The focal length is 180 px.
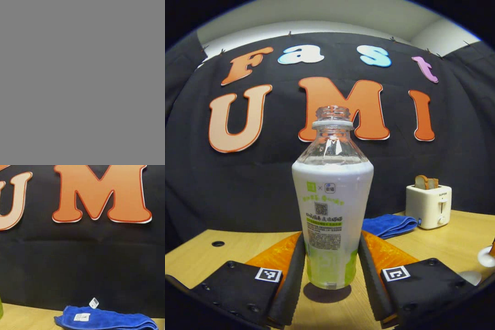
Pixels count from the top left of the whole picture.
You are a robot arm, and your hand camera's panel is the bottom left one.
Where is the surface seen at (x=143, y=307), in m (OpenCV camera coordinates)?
(0.214, 0.221, 0.539)

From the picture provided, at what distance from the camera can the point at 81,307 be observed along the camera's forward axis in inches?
23.58

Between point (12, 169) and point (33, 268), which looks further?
point (12, 169)

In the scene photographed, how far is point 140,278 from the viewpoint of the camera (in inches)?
21.45

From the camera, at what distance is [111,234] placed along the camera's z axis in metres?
0.58

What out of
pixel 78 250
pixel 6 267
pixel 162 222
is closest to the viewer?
pixel 162 222

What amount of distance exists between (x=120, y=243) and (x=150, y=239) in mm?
101

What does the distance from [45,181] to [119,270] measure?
483 millimetres

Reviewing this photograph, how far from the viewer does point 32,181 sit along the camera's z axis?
680mm

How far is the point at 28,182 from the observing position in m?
0.69

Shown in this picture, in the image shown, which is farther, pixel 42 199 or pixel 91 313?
pixel 42 199

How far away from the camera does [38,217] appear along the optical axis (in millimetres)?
647

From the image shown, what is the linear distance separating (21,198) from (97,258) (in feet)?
1.38

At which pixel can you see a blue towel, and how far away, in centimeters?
(108, 323), 44.8 centimeters

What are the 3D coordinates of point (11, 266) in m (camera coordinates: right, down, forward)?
(-0.288, 0.081, 0.670)

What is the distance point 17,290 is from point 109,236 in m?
0.43

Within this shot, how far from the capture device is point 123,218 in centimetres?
56.2

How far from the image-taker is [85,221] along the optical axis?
1.972 feet
